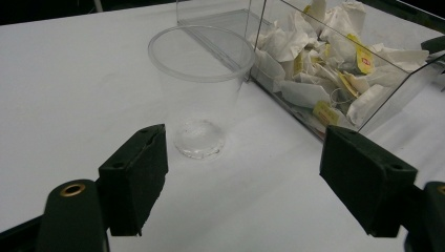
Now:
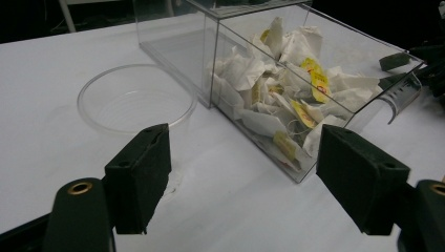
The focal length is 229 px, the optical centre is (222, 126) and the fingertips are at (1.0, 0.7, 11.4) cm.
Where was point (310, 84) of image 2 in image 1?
[355, 56]
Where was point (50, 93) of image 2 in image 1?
[98, 63]
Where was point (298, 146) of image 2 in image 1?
[342, 114]
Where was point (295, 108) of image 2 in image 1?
[340, 77]
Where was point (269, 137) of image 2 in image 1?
[309, 108]
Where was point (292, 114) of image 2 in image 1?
[335, 85]
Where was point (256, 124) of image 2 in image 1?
[297, 95]
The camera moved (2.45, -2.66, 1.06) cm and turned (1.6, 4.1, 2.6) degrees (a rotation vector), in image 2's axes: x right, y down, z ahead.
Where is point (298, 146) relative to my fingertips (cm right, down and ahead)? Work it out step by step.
Match in image 1: (342, 114)
Lens distortion: small
With the camera's turn undone = (342, 114) rotated by (-1.6, -4.1, -2.6) degrees = (321, 116)
Shift in y = 116 - 146 = -30 px
Pixels from centre = 116 - 126 = -10 px
Depth = (focal length · move down - pixels from centre · move ahead) / shift = (229 · (-2.66) - (-10) · 1.06) / (-30) = (-609.14 - (-10.6)) / (-30) = -598.54 / (-30) = 20.0 cm
Right of the camera = (x - centre x) · depth / focal length = (298 - 222) · 20.0 / 229 = 6.6 cm
Down from the camera = (y - centre y) · depth / focal length = (146 - 126) · 20.0 / 229 = 1.7 cm
Offset = (right, down, depth) - fingertips = (6.6, 1.7, 20.0) - (1.0, 0.7, 11.4) = (5.6, 1.0, 8.6) cm
Would closing now pinch that exact spot? no
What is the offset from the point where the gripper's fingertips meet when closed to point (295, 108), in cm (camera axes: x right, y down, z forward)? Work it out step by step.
Match in image 1: (340, 77)
Lens distortion: small
With the camera's turn undone = (340, 77) rotated by (-1.6, -4.1, -2.6) degrees = (317, 80)
Shift in y = 80 - 108 = -28 px
Pixels from centre = 80 - 126 = -46 px
Depth = (focal length · move down - pixels from centre · move ahead) / shift = (229 · (-2.66) - (-46) · 1.06) / (-28) = (-609.14 - (-48.76)) / (-28) = -560.38 / (-28) = 20.0 cm
Right of the camera = (x - centre x) · depth / focal length = (295 - 222) · 20.0 / 229 = 6.4 cm
Down from the camera = (y - centre y) · depth / focal length = (108 - 126) · 20.0 / 229 = -1.6 cm
Offset = (right, down, depth) - fingertips = (6.4, -1.6, 20.0) - (1.0, 0.7, 11.4) = (5.4, -2.3, 8.6) cm
Would closing now pinch that exact spot? no
